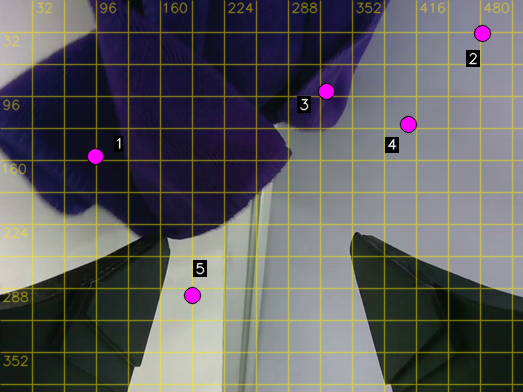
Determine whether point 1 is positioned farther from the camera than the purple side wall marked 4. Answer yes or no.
No
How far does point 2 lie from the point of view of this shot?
~14.9 cm
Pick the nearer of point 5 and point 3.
Point 3
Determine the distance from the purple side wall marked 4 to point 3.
~6.5 cm
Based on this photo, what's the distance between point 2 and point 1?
~18.2 cm
